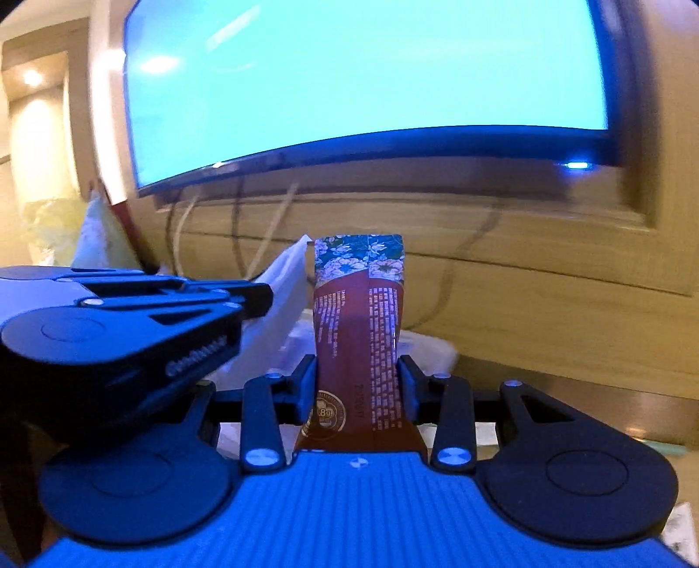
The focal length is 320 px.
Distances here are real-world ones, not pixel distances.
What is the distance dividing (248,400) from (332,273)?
69 mm

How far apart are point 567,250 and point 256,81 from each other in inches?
14.63

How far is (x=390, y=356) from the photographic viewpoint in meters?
0.121

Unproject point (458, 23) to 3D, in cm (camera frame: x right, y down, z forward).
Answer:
(7.5, -19.4, 17.7)

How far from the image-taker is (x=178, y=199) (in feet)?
2.194

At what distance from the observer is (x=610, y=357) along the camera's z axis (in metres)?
0.248

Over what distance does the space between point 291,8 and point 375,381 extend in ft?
1.168

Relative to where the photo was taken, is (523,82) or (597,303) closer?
(523,82)

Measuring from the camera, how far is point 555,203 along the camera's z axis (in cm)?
24.3

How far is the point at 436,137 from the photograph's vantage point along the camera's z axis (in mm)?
230

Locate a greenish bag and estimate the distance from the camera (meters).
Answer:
[94,236], 0.602 meters

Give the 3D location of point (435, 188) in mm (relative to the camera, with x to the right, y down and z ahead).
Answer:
(78, -96, 310)

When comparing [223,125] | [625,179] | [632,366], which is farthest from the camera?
[223,125]

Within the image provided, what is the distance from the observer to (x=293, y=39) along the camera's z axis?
0.861 ft

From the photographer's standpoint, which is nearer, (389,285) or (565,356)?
(389,285)

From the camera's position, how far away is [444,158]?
29.1 cm

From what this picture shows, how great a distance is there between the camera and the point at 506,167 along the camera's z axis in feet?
0.848

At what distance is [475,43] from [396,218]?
0.656ft
